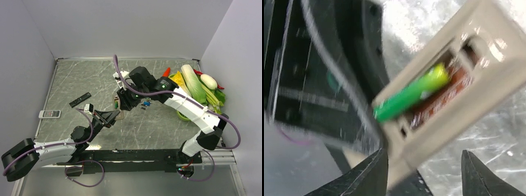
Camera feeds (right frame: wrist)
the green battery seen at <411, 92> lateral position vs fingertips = left 0.6 cm
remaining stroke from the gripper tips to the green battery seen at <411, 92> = 2.6 cm
